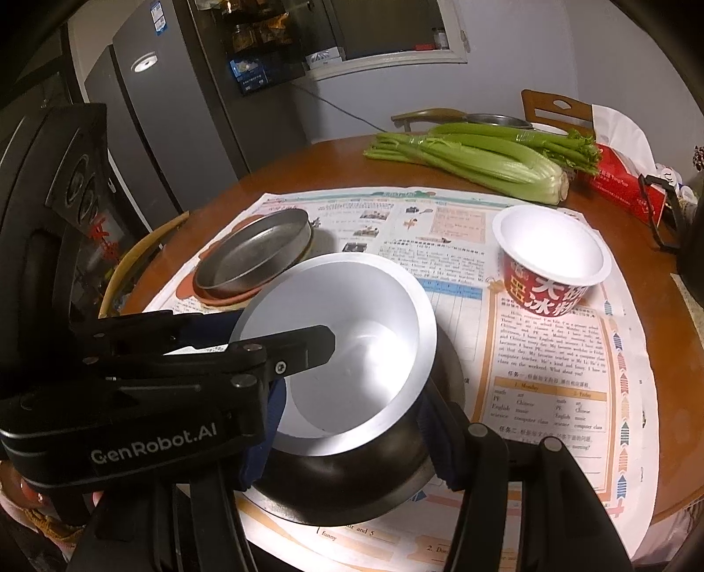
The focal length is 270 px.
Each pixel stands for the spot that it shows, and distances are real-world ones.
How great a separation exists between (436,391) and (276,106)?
144.7cm

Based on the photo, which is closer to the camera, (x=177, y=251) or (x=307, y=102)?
(x=177, y=251)

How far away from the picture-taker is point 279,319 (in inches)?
6.28

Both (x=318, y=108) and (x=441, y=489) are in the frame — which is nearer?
(x=441, y=489)

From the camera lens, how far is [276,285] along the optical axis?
155 mm

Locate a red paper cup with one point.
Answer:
(549,268)

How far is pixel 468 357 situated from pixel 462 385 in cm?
5.7

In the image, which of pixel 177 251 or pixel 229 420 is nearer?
pixel 229 420

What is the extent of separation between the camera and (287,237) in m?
0.291

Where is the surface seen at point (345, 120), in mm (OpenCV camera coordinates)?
(-22, -1029, 1223)

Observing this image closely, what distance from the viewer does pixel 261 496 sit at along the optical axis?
104 mm

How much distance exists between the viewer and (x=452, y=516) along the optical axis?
0.357 ft

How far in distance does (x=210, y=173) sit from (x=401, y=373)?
1.149 metres

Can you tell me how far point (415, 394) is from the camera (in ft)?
0.315

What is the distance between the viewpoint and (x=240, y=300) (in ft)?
0.742

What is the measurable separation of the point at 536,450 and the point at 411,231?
25.9 cm

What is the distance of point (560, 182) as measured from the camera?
0.238 metres

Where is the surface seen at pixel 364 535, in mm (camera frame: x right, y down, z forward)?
(9, 130, 113)
